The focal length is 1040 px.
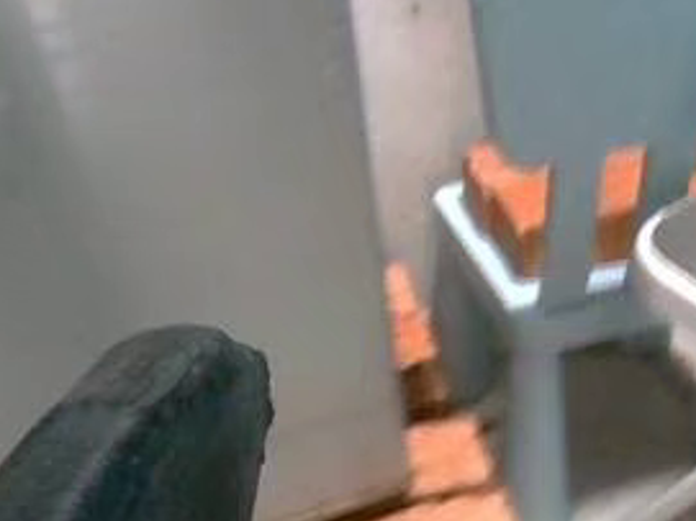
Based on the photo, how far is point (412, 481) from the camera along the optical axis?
0.866m

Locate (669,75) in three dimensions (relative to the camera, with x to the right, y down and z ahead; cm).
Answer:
(25.5, -14.9, 81.6)

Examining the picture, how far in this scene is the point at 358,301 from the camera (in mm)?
775

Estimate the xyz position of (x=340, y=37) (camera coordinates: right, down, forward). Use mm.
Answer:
(-3, -138, 666)

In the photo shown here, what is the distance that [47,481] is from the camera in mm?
73

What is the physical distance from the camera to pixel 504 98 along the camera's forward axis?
0.790m

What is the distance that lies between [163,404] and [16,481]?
0.012m

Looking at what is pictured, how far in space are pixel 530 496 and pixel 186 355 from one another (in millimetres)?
996

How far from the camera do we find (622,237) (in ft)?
3.070

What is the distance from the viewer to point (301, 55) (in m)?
0.665

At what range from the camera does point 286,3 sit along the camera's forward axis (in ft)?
2.121

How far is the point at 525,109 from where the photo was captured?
0.802 meters

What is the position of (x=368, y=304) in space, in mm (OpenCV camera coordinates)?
(16, 32, 779)

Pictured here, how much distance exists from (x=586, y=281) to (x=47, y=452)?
887 millimetres

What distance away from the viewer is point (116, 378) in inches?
3.44

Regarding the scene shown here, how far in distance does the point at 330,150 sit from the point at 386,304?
138 millimetres
